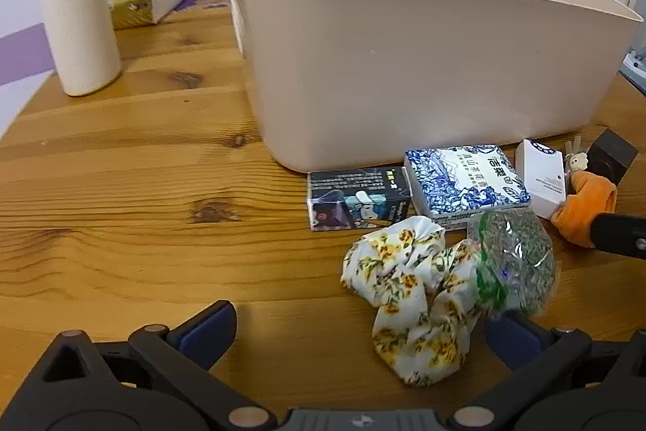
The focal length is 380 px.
**Looking through the camera, which side of the white floral scrunchie does the dark block at pixel (x=611, y=154) sit on, left or right?**
right

**Which way would a fan aimed from the dark block at pixel (x=611, y=154) at the white floral scrunchie push the air, right or left as seen by the camera?**
left

